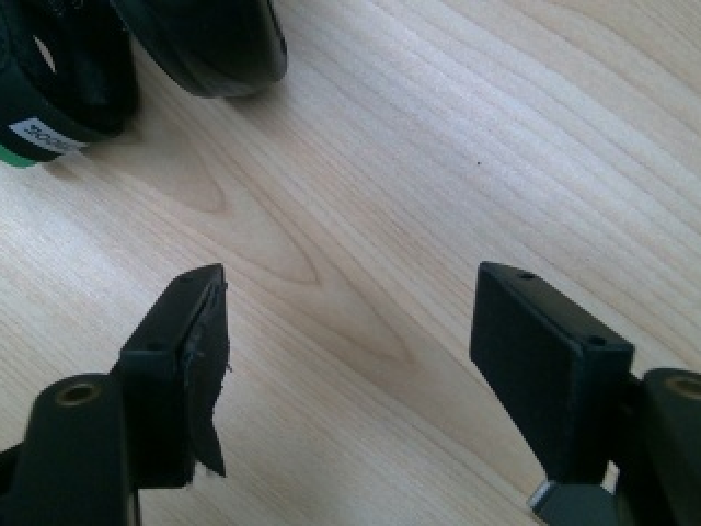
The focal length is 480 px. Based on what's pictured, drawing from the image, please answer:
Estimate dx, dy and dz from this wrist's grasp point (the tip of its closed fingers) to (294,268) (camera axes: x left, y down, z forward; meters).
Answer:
(0.018, -0.007, 0.045)

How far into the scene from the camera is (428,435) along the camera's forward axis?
16.0 cm

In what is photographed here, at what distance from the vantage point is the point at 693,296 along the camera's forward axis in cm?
16.9

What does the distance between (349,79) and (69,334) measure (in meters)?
0.127

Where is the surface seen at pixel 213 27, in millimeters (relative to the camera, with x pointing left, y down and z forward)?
(30, -52, 103)

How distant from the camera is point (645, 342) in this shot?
167 mm

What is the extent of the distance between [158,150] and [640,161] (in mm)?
162

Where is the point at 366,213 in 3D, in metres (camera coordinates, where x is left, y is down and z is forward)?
(-0.005, -0.016, 0.160)

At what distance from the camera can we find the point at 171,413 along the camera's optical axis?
67 mm

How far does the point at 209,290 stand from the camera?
8.9 cm

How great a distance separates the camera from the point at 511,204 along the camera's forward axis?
164 millimetres

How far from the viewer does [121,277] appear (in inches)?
6.00

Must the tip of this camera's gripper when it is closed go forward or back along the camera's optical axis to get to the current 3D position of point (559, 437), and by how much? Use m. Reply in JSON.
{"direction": "back", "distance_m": 0.036}

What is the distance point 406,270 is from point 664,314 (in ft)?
0.289

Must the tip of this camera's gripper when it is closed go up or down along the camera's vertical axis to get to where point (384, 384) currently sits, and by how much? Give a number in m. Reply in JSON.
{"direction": "down", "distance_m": 0.032}

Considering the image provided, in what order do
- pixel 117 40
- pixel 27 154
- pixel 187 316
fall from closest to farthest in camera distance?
pixel 187 316 → pixel 27 154 → pixel 117 40

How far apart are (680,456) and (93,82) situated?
0.172 m

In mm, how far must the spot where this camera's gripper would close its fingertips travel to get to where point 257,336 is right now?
55

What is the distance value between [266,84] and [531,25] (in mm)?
97

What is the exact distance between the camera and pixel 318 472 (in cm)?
15.6

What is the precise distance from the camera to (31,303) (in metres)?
0.149

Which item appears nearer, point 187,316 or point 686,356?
point 187,316

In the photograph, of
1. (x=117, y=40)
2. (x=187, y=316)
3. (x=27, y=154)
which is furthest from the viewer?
(x=117, y=40)

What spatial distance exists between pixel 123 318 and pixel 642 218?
17.7 centimetres

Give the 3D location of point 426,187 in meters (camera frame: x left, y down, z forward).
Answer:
(-0.025, -0.025, 0.162)

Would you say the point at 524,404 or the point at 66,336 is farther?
the point at 66,336

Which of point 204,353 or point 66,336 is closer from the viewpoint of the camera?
point 204,353
